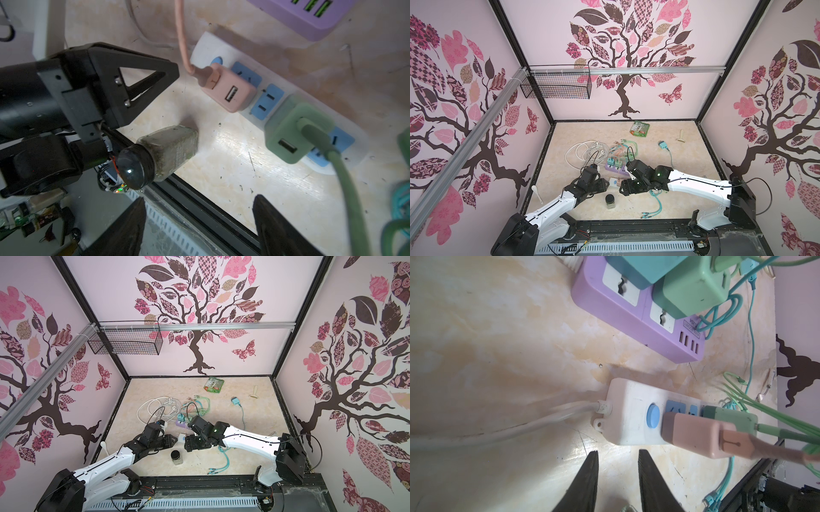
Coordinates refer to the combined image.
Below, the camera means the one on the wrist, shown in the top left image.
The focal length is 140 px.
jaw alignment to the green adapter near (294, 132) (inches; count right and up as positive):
3, 1
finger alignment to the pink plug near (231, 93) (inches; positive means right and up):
1, 2
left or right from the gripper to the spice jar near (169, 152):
left
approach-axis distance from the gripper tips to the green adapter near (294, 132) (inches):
1
